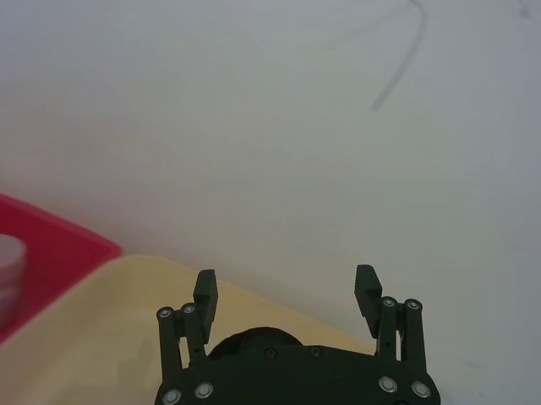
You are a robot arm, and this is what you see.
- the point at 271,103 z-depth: 35.5 cm.
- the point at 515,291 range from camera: 38.5 cm.
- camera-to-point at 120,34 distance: 35.7 cm.
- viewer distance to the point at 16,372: 26.0 cm.
